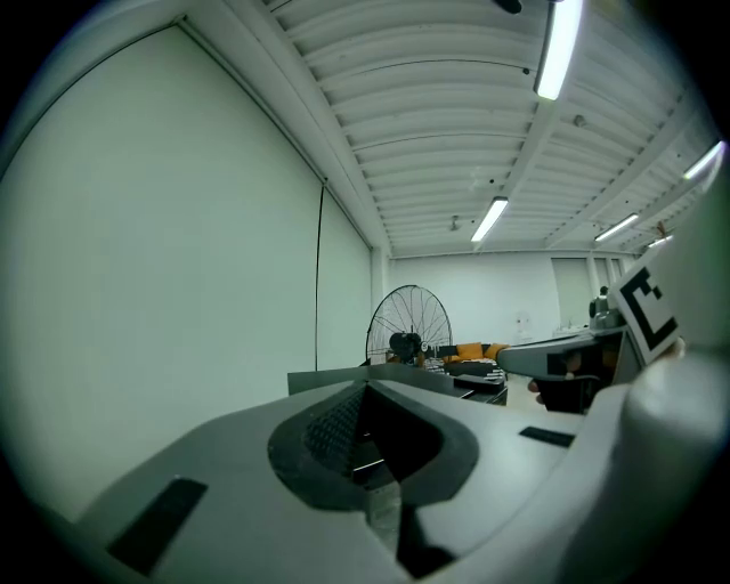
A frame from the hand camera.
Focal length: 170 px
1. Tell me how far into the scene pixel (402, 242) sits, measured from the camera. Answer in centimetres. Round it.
363 centimetres
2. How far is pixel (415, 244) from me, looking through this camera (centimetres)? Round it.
373 centimetres
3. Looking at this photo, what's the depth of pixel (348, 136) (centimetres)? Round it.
135 centimetres
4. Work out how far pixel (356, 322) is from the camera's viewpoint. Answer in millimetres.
2203 millimetres
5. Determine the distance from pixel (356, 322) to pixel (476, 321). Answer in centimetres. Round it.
270 centimetres
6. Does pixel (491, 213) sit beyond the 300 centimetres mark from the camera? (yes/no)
No
